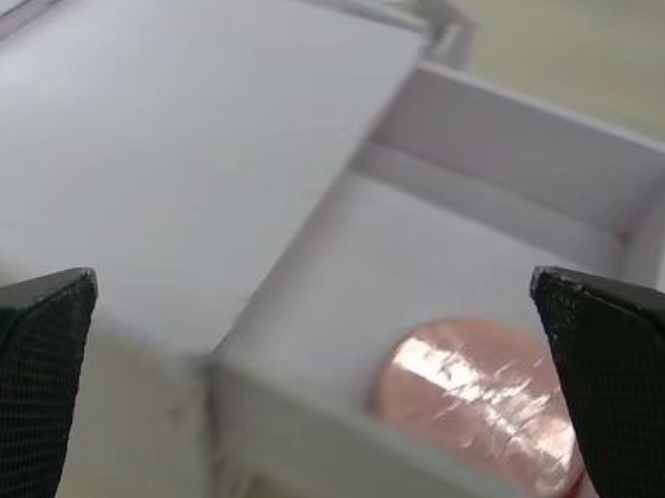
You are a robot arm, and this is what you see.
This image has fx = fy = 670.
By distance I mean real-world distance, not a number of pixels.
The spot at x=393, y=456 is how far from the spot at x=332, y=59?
13.7 centimeters.
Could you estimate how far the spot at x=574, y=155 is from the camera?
23.6 centimeters.
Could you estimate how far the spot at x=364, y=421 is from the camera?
14.2 centimeters.
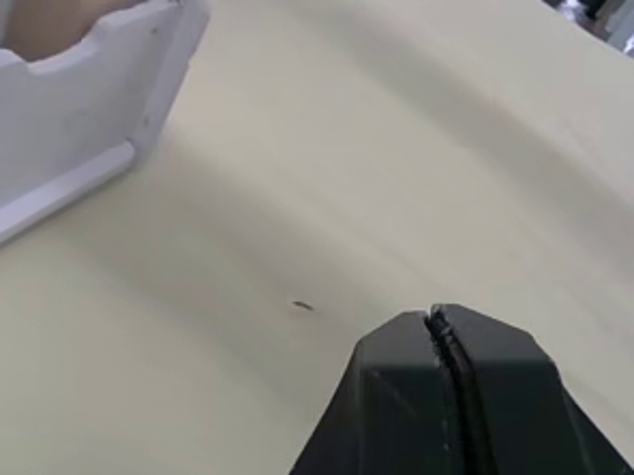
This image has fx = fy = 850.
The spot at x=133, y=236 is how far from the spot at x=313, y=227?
7.1 centimeters.
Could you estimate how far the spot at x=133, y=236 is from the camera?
27.7 centimeters.
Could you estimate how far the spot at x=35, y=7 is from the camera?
22.8 centimeters.
